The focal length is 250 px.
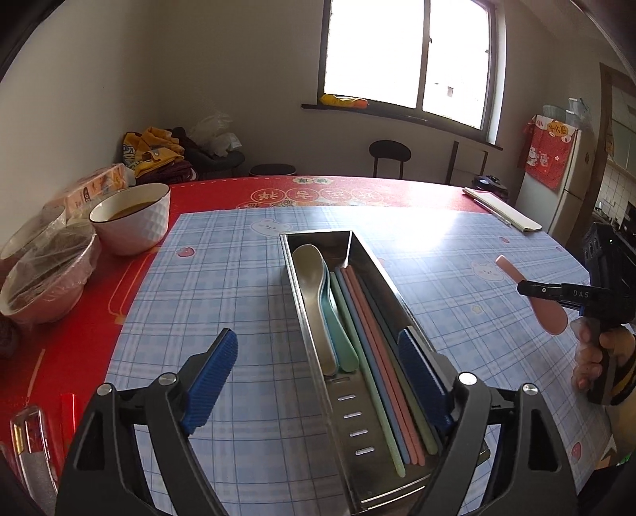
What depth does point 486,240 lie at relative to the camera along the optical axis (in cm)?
41.1

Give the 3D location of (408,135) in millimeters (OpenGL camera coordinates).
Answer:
(555, 780, -1258)

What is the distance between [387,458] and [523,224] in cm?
69.5

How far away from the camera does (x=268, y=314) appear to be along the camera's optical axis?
23.8 centimetres

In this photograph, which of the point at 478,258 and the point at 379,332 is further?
the point at 478,258

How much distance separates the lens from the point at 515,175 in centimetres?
152.0

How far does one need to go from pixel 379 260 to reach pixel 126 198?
0.444 metres

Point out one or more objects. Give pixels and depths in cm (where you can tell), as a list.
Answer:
- pink spoon [544,309]
- beige spoon [314,285]: 24.1 cm
- white bowl [131,216]: 25.1 cm
- steel utensil box [384,278]: 23.3 cm

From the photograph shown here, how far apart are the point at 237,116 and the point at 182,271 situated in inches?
43.54

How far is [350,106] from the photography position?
3.626 feet

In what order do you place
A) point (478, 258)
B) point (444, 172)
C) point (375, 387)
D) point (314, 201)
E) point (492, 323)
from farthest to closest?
point (444, 172) → point (314, 201) → point (478, 258) → point (492, 323) → point (375, 387)

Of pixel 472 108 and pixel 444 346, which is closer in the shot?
pixel 444 346

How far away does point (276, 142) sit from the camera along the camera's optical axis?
1.167 meters

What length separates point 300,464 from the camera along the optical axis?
12.5 centimetres

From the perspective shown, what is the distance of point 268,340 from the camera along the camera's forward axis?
21.2cm

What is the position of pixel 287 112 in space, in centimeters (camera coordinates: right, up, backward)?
(-14.8, 78.6, -108.9)

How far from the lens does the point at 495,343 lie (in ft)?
0.695

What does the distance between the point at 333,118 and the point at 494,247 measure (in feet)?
3.601
